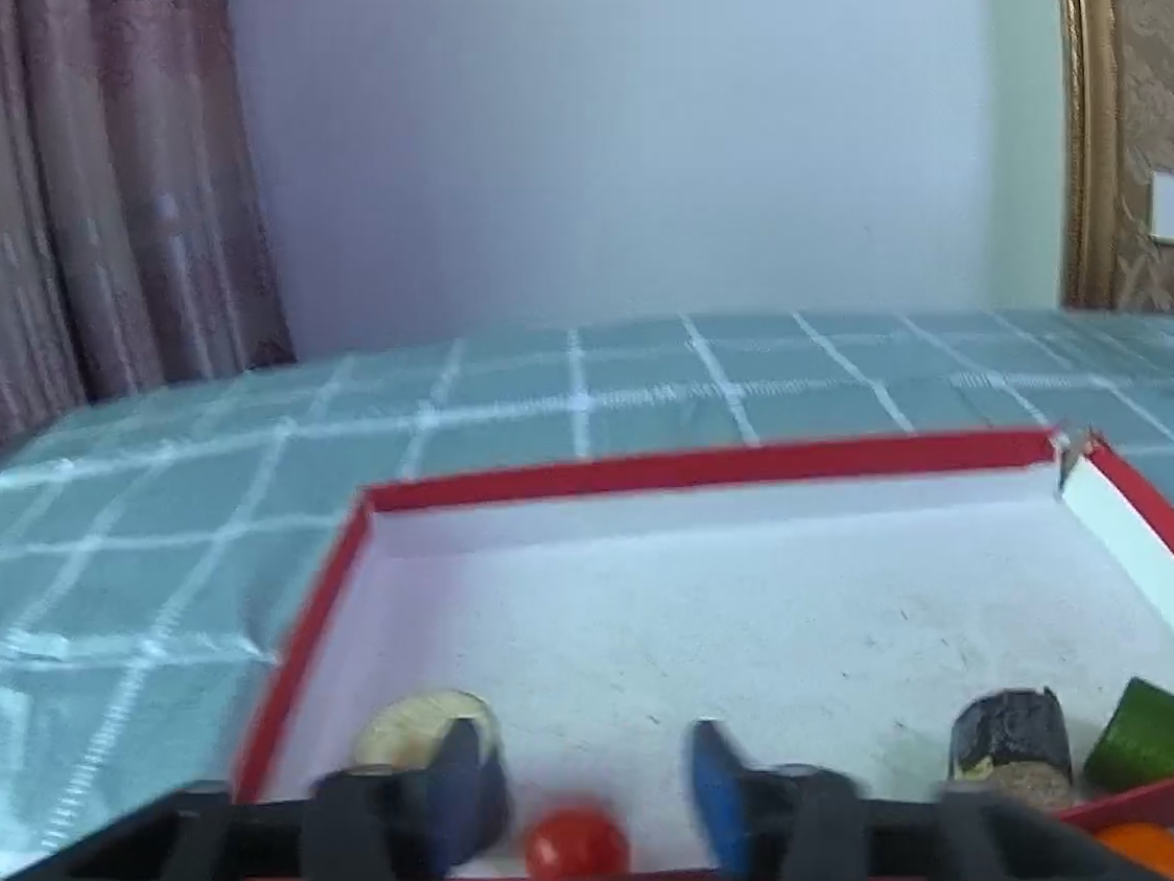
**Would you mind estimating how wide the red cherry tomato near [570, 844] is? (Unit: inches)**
Close to 0.9 inches.

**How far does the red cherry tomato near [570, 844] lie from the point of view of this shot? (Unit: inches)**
It's roughly 6.3 inches from the lens.

